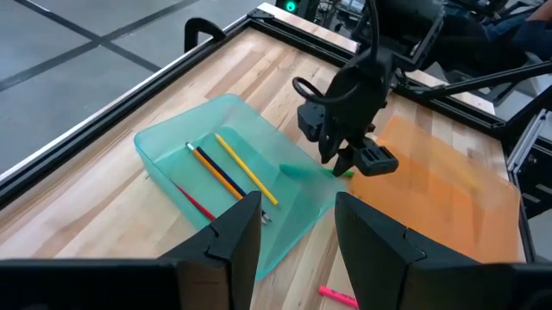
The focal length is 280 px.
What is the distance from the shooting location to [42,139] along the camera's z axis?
135.9cm

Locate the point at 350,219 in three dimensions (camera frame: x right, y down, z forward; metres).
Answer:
(0.023, 0.020, 0.088)

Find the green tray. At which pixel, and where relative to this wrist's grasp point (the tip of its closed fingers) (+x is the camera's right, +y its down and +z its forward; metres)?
(173,142), offset (-0.177, -0.043, 0.337)

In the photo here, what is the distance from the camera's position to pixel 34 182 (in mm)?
368

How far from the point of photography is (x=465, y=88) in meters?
0.67

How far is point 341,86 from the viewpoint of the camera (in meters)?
0.32

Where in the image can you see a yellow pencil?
(246,168)

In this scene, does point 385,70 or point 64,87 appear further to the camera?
point 64,87

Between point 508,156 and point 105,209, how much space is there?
85.5 centimetres

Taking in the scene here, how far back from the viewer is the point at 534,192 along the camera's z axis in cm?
75.1

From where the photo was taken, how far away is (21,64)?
162.8 centimetres

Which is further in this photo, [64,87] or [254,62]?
[64,87]

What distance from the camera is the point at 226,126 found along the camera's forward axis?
0.52 metres

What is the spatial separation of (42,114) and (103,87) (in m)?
0.34

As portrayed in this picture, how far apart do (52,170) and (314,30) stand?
0.74m

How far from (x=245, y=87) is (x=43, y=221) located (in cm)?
41.2

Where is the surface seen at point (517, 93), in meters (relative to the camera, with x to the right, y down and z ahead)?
(2.308, -0.615, 2.655)

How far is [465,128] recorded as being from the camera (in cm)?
71.2

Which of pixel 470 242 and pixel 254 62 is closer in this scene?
pixel 470 242
